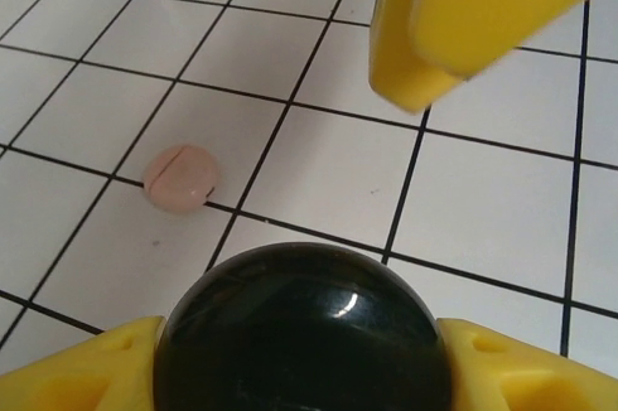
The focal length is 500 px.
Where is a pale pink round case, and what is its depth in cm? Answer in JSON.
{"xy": [183, 180], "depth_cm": 32.5}
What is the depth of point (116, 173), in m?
0.360
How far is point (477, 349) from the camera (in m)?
0.077
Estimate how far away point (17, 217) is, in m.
0.347
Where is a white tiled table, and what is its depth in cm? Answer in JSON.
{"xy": [77, 29], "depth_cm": 46.6}
